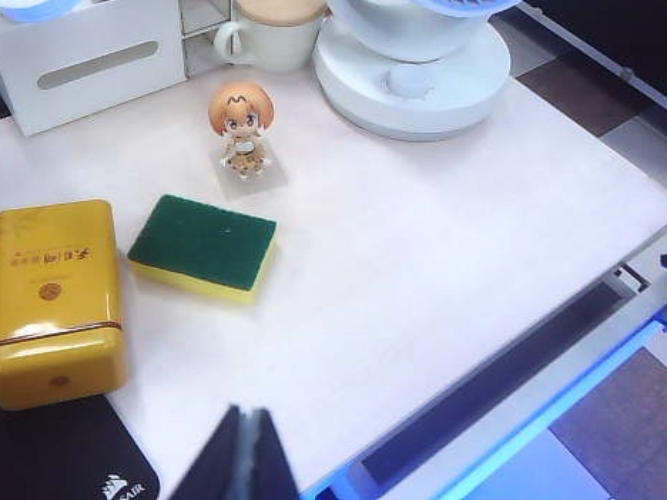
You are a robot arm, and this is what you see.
Operator: What's the sideways correction so the jaws line up with the sponge located at 193,247? I need it in metres. Leave out the unit. Use signs: + is right.
Robot: -0.089
Operator: Let me know the depth of the sponge located at 193,247. I need it in metres. Leave out the unit.
Robot: 0.519
